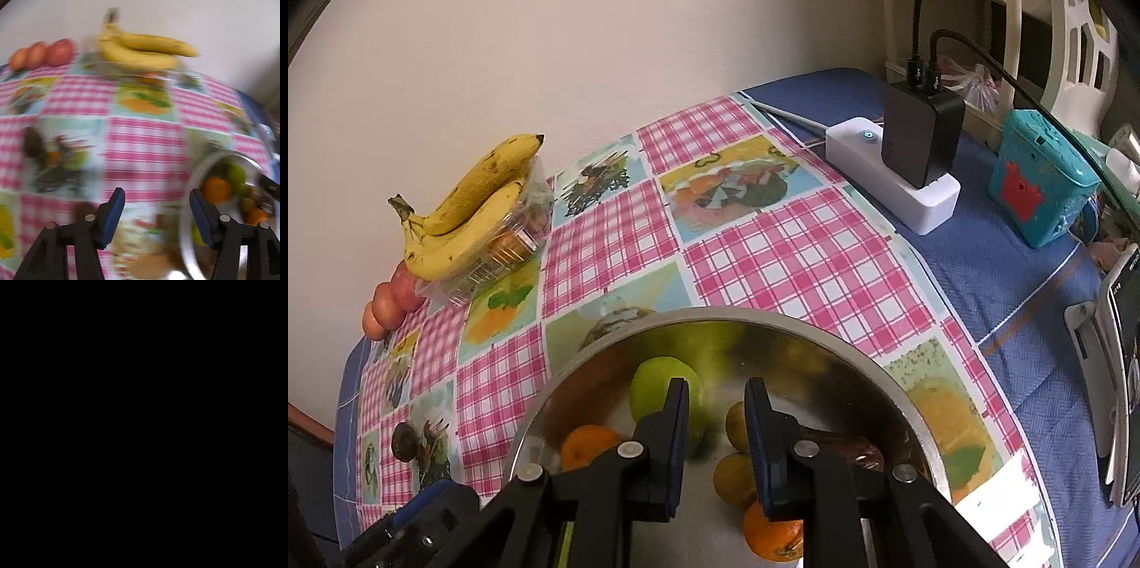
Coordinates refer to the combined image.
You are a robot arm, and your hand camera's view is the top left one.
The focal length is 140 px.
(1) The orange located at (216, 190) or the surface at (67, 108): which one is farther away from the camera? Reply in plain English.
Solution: The surface at (67, 108).
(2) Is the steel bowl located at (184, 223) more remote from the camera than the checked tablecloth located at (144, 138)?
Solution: No.
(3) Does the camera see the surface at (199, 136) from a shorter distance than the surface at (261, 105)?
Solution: Yes.
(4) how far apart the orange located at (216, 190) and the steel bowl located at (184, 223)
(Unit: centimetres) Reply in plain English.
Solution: Roughly 7 cm in a straight line.
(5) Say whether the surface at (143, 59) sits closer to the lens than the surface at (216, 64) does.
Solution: Yes.
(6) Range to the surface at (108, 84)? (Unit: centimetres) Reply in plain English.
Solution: Close to 26 cm.
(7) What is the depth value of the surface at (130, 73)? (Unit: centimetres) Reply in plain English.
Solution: Estimated at 24 cm.
